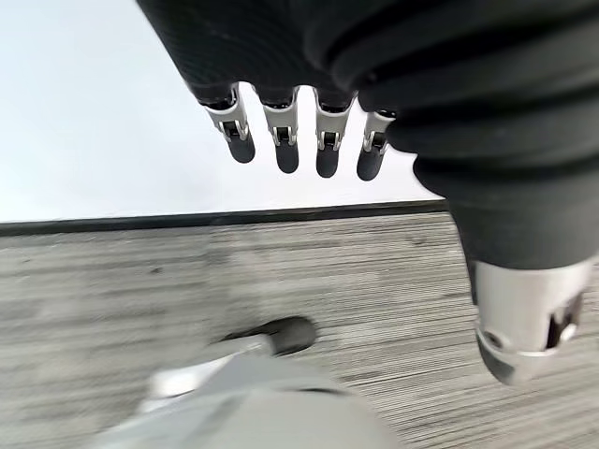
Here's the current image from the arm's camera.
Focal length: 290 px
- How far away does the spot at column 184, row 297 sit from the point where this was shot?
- Roughly 21 inches.
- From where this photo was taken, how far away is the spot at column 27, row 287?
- Roughly 19 inches.
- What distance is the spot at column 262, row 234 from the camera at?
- Roughly 23 inches.
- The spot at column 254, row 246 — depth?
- Roughly 23 inches.
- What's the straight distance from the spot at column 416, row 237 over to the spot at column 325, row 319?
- Roughly 10 inches.
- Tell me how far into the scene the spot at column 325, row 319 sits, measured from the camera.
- Roughly 23 inches.
